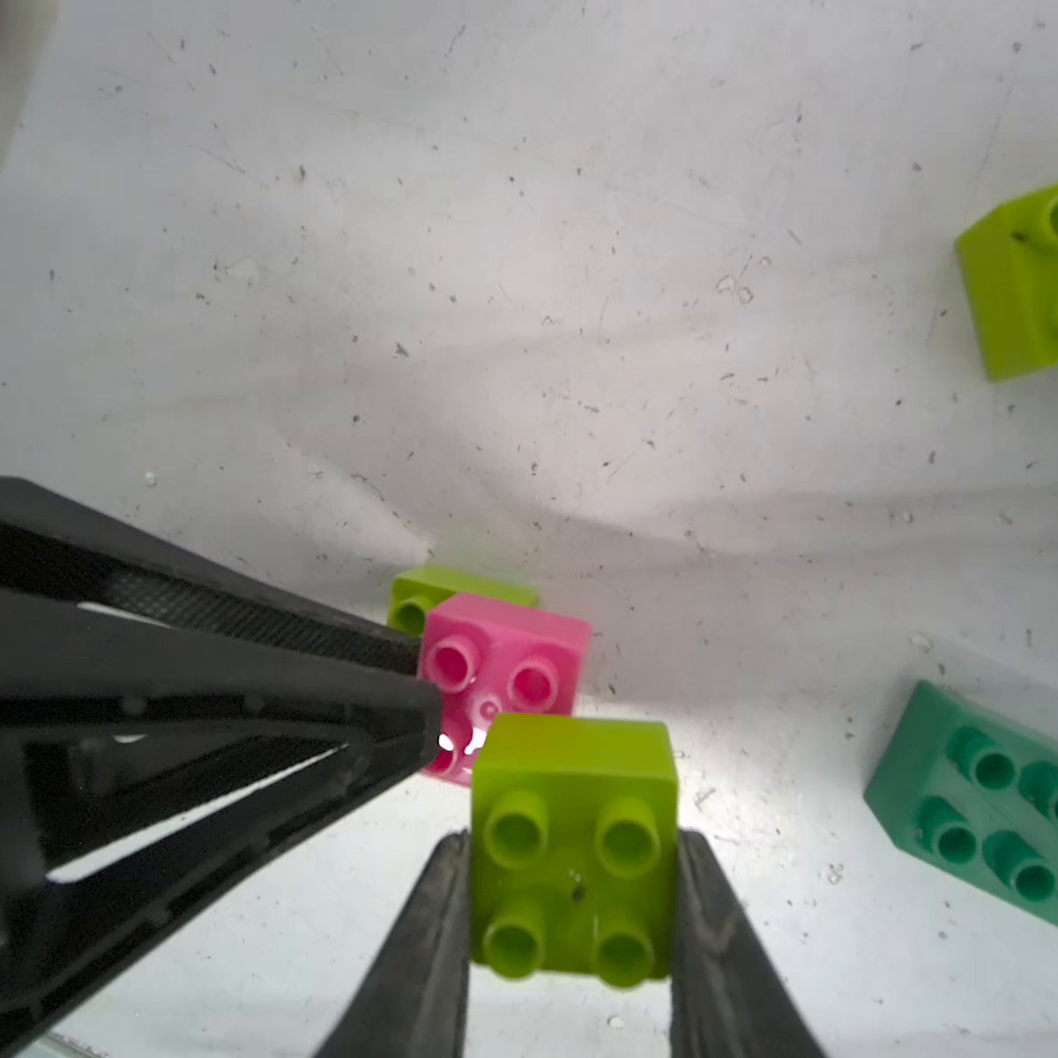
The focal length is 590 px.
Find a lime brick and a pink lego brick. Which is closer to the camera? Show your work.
Lime brick: at (576, 784), depth ~ 8.8 cm
Pink lego brick: at (500, 651), depth ~ 11.3 cm
Comparison: 8.8 < 11.3
Closer to the camera: lime brick
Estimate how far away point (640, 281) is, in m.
0.14
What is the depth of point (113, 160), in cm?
15.9
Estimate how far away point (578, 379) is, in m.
0.15
